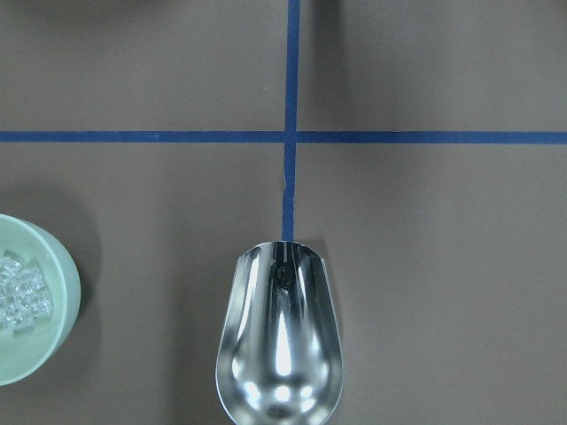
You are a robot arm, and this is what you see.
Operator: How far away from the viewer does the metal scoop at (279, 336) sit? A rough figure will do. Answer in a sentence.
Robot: The metal scoop at (279, 336) has a depth from the camera of 13 in.
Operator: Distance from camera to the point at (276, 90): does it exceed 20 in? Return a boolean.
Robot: False
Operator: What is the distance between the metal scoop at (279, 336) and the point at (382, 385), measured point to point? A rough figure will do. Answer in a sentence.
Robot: The point at (382, 385) lies at a distance from the metal scoop at (279, 336) of about 4 in.
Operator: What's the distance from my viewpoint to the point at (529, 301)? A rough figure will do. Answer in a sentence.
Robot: Relative to the camera, the point at (529, 301) sits at a depth of 13 in.
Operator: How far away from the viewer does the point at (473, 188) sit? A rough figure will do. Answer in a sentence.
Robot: The distance between the lens and the point at (473, 188) is 13 in.
